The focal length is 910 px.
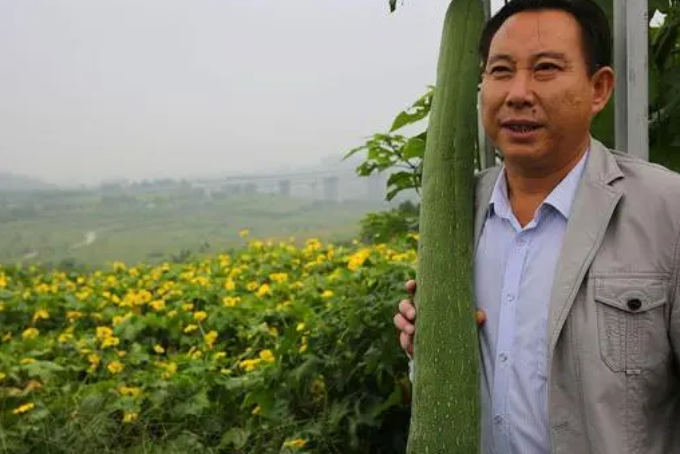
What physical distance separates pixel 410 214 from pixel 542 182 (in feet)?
4.21

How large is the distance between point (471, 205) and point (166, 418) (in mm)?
2367

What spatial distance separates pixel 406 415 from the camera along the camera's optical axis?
2.67 m

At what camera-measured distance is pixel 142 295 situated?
536 cm

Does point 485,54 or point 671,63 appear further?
point 671,63

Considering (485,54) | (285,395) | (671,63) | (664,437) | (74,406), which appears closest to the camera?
(664,437)

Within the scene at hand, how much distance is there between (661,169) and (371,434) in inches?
62.9

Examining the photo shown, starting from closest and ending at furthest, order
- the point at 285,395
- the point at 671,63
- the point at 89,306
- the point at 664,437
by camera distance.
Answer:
the point at 664,437 → the point at 671,63 → the point at 285,395 → the point at 89,306

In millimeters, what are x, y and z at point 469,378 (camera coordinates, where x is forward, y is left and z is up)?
(1339, -190, -223)

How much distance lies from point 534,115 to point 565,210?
15 cm

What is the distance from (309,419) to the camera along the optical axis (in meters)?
2.92

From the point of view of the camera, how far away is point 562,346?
123cm

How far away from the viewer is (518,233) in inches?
54.8

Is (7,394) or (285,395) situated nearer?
(285,395)

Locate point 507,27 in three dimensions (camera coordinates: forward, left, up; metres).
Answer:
(1.35, -0.25, 0.29)

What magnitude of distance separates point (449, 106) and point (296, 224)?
4.07m

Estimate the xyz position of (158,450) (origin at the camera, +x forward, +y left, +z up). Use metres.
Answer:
(3.06, 0.61, -0.75)

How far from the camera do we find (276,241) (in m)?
6.76

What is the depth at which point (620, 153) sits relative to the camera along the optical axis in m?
1.41

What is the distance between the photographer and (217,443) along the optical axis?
3.35 metres

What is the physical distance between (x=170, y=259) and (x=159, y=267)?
1.37 ft

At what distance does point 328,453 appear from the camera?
9.06 ft
